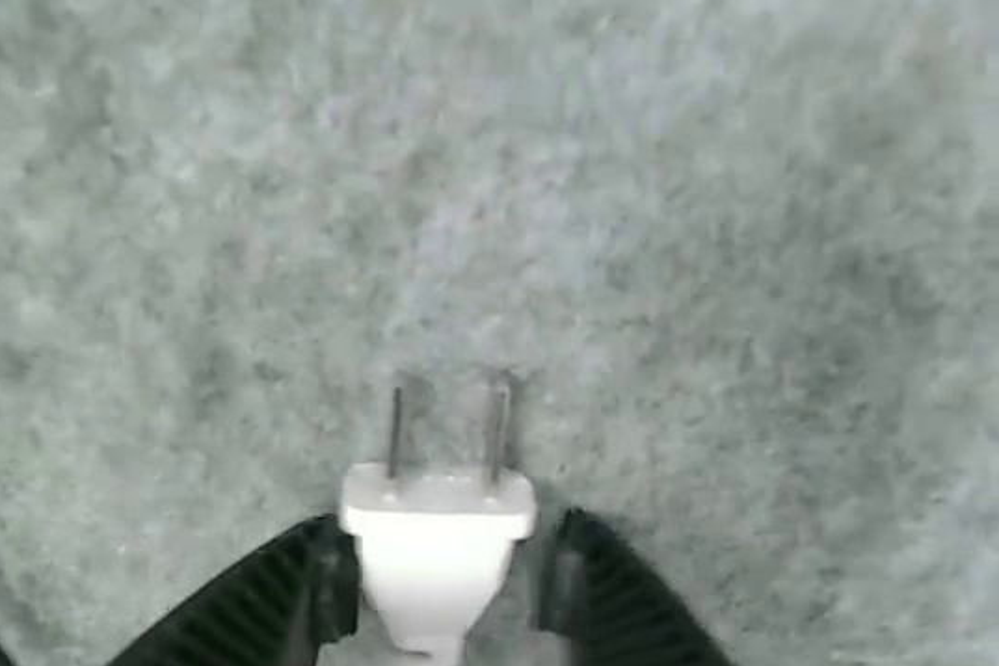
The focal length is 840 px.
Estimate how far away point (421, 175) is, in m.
0.104
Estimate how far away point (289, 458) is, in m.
0.120
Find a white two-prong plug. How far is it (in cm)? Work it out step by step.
Pixel: (438, 532)
Edges: (363, 571), (530, 533)
Span in the image = sqrt((530 - 363)^2 + (571 - 533)^2) = 171 px
Actual span ≈ 2.4 cm
Distance from the camera = focal length * actual span / span in the image = 840 * 2.4 / 171 = 11.8 cm
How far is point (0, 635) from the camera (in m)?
0.129
